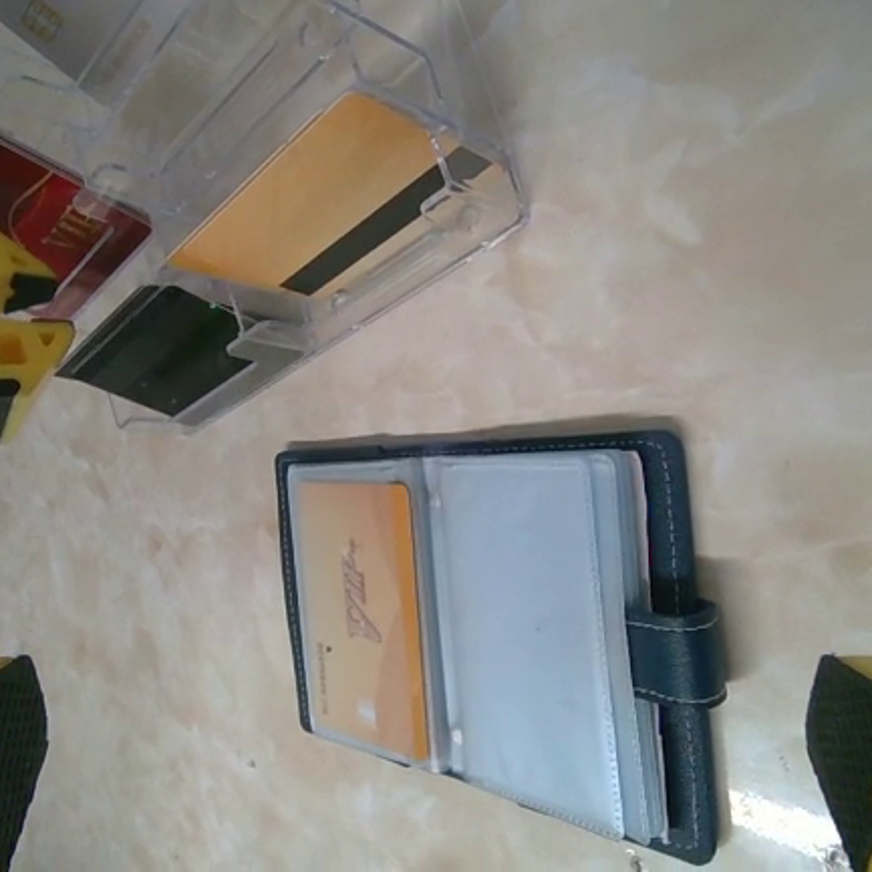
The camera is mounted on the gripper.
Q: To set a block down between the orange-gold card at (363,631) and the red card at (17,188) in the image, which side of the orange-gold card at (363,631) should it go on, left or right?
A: left
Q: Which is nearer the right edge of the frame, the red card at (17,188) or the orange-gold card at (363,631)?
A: the orange-gold card
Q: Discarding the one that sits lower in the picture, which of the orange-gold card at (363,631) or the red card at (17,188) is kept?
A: the red card
